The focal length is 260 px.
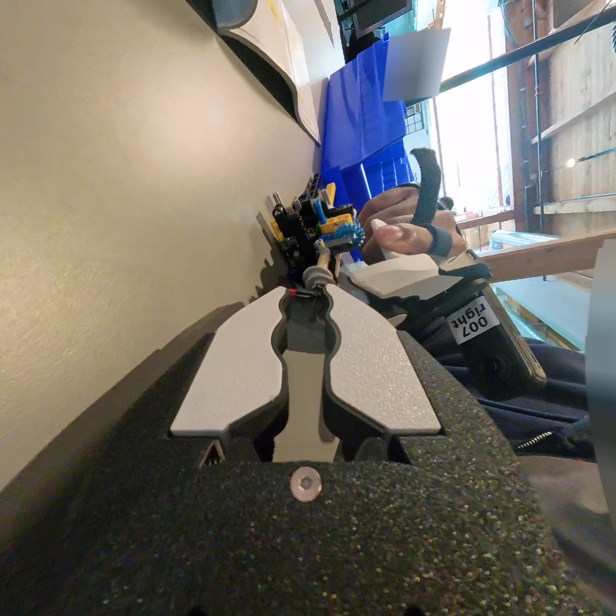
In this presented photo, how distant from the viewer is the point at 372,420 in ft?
0.21

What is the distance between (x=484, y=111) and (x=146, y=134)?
6568 millimetres

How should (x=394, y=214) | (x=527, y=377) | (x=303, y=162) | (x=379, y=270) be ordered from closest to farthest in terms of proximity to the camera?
1. (x=379, y=270)
2. (x=527, y=377)
3. (x=394, y=214)
4. (x=303, y=162)

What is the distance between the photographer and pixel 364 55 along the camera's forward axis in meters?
0.41

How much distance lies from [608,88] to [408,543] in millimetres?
5353

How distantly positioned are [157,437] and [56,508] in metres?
0.04

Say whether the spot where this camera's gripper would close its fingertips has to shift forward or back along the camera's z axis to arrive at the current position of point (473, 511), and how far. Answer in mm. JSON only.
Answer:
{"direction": "back", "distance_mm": 98}

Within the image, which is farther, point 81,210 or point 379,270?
point 379,270

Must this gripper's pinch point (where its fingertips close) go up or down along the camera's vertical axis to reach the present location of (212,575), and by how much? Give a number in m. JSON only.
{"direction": "down", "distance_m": 0.050}

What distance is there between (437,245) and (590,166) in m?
5.38

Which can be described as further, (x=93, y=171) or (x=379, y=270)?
(x=379, y=270)

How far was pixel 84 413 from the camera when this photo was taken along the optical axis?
0.249 feet

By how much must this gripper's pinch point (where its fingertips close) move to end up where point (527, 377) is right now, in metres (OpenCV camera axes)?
(0.157, 0.059, 0.040)

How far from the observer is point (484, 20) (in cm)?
415.3

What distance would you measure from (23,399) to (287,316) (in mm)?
88

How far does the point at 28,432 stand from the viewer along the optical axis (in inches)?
2.56

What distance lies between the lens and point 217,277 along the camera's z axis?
0.438 ft

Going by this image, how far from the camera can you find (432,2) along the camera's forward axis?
14.561 feet

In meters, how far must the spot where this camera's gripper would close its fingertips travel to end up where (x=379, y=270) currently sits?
0.04

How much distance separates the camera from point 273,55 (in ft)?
0.63

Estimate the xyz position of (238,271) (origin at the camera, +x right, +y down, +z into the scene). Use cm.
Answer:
(-4.0, -2.1, 15.1)

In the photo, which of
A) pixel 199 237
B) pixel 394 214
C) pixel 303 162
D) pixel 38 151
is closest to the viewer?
pixel 38 151

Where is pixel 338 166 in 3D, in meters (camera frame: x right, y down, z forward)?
(0.036, -0.167, 0.304)

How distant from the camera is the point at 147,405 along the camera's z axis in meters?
0.07

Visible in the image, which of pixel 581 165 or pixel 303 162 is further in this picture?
pixel 581 165

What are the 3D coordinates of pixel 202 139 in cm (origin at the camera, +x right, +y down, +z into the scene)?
(-5.6, -8.9, 13.7)

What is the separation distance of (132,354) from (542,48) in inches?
74.56
